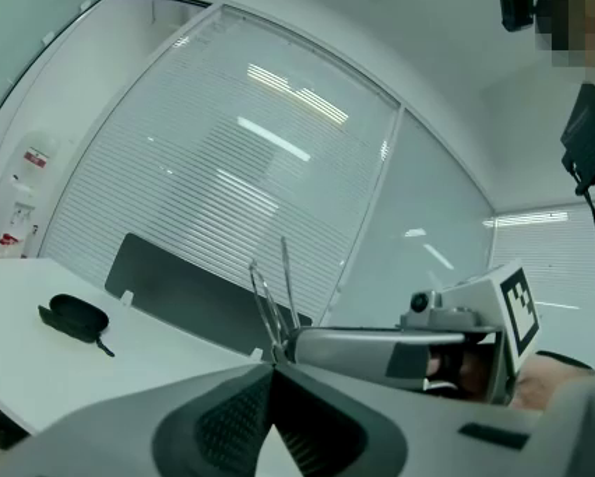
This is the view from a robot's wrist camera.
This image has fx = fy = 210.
Of the point at (411, 382) and the point at (201, 297), nearest the camera position is the point at (411, 382).
Looking through the camera, the point at (437, 207) is about 1.15 meters away.
The direct distance between the point at (411, 382) and the point at (152, 167) works out to 0.91 meters.
